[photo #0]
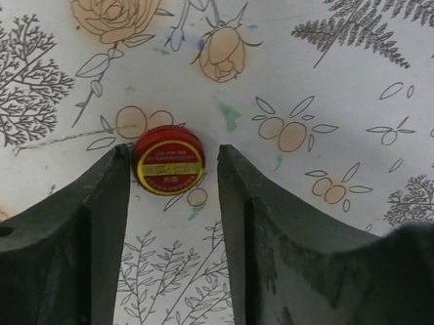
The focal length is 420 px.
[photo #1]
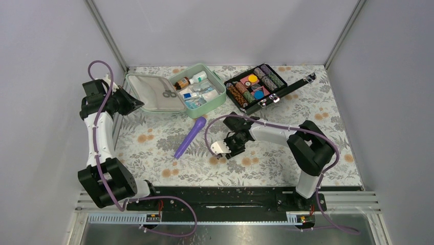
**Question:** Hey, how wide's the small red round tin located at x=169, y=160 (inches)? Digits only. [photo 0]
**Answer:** 1.0

